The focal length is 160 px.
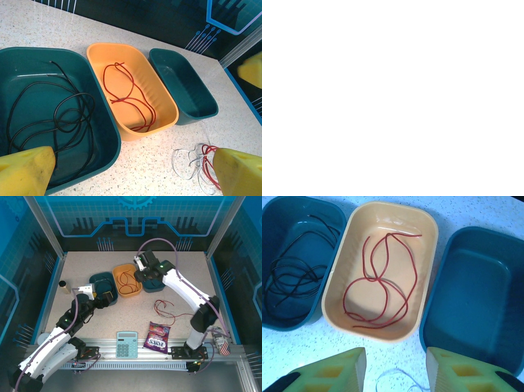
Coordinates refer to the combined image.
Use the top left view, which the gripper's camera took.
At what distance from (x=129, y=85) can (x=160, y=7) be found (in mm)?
334

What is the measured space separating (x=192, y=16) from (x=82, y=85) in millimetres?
527

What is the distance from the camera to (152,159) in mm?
338

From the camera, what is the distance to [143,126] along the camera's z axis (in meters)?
0.34

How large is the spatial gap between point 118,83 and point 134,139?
0.16 metres

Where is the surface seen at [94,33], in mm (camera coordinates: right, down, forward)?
(-114, -204, 504)

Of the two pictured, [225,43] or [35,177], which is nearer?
[35,177]

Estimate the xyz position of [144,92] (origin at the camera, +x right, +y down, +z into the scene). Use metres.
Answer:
(0.037, -0.016, 0.435)

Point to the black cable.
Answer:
[61, 110]

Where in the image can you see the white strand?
[182, 163]

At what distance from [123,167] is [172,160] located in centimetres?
12.0

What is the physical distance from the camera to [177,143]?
0.39 metres

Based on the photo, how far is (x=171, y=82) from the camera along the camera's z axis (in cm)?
52.8

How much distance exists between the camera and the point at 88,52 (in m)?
0.34

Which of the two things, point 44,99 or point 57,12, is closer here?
point 44,99

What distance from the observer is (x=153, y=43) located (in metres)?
0.64

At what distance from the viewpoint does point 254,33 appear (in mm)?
730

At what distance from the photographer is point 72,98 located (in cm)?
33.2

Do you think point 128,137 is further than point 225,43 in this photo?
No
